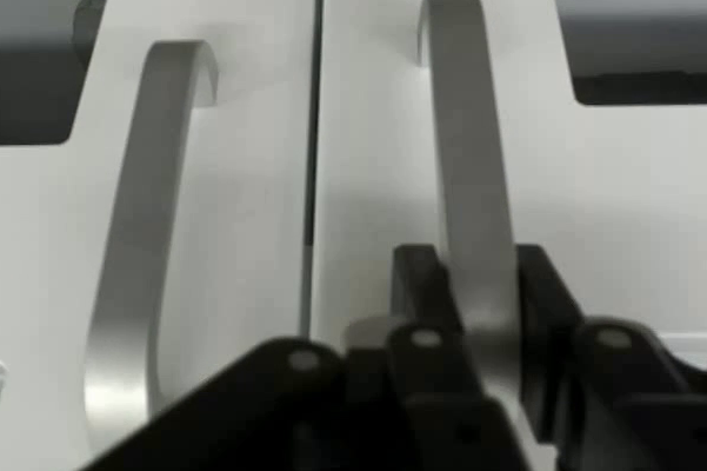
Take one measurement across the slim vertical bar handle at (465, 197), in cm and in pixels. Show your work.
Real span ≈ 1.3 cm
Edges: (439, 201), (507, 192)
Span in the image = √((507 − 439)² + (201 − 192)²) = 69 px
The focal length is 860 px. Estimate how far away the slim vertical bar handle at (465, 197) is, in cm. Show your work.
Depth = focal length × real span ÷ span in the image = 860 × 1.3 ÷ 69 = 16.2 cm
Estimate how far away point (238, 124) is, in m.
0.228
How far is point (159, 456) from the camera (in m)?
0.099
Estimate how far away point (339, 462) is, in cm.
12.1
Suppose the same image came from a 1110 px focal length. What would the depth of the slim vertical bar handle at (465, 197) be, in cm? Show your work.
Depth = focal length × real span ÷ span in the image = 1110 × 1.3 ÷ 69 = 20.9 cm
